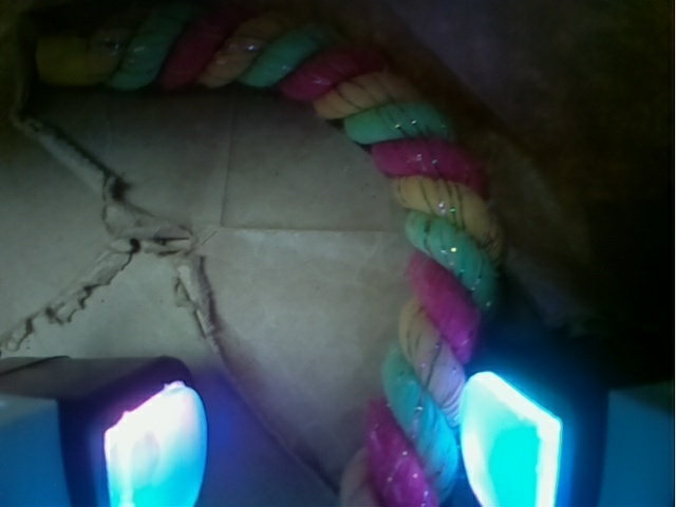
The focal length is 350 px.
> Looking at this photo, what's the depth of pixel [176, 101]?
Approximately 94 mm.
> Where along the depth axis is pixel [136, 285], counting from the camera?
Approximately 80 mm.
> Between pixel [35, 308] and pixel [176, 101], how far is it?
Approximately 64 mm.
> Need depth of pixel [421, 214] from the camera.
Approximately 78 mm.
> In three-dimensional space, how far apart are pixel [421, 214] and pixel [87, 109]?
Approximately 96 mm.
